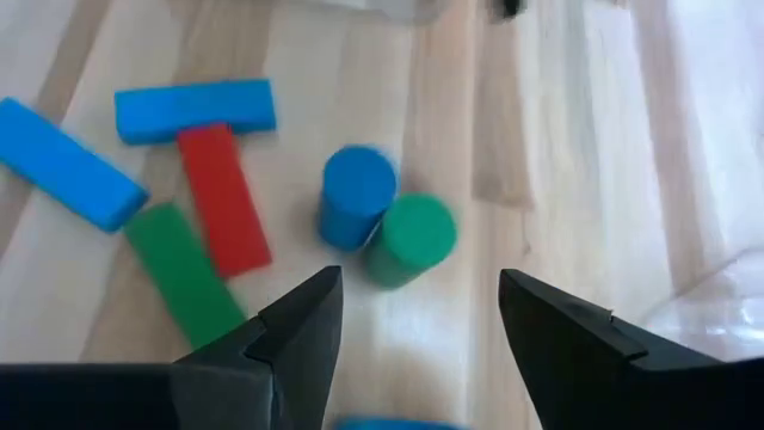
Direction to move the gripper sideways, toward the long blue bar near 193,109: left.
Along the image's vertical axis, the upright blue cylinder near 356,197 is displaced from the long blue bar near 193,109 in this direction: down.
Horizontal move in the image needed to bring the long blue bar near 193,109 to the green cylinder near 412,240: right.
